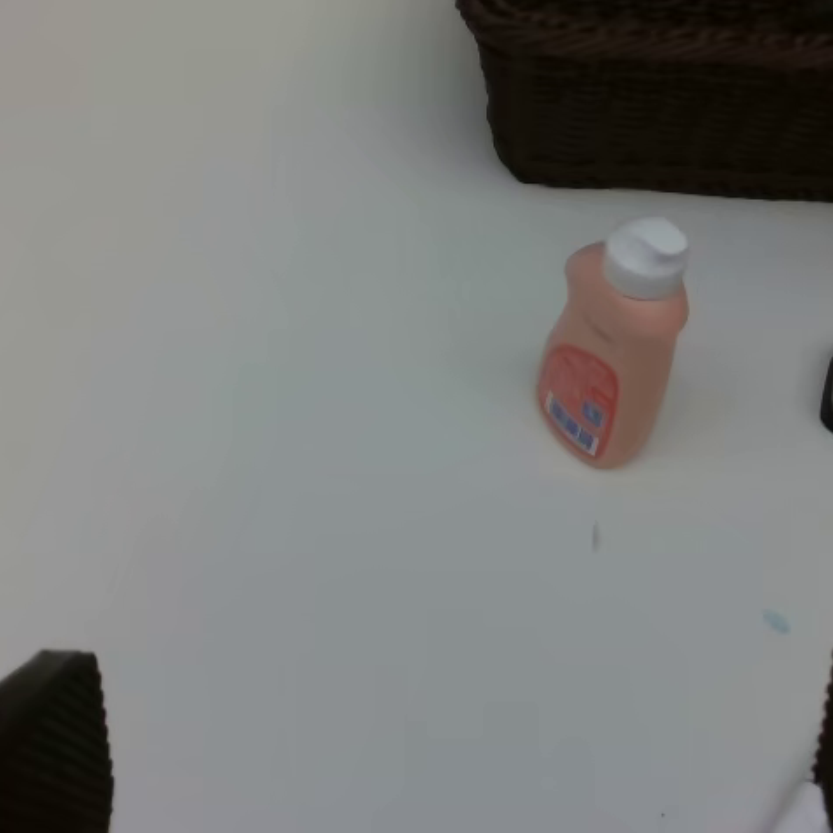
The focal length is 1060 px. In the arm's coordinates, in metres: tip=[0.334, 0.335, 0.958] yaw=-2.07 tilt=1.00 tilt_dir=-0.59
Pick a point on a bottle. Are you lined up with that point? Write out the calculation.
Bottle: pixel (613, 352)
Spot straight below the gripper: below the image
Offset right in the image ~ 0.086 m
Offset up in the image ~ 0.187 m
Image right, in the arm's axes = (cos(yaw), sin(yaw)) = (cos(-2.07), sin(-2.07)) = (-0.479, -0.878)
Image up, in the arm's axes = (-sin(yaw), cos(yaw)) = (0.878, -0.479)
Move = offset right * image right + offset up * image up = 0.086 * (-0.479, -0.878) + 0.187 * (0.878, -0.479) = (0.123, -0.165) m
Target = tip + move = (0.334, 0.335) + (0.123, -0.165) = (0.457, 0.170) m
Distance to move = sqrt(0.123**2 + (-0.165)**2) = 0.206 m
Lined up (within 0.02 m)? 0.206 >= 0.02, so no
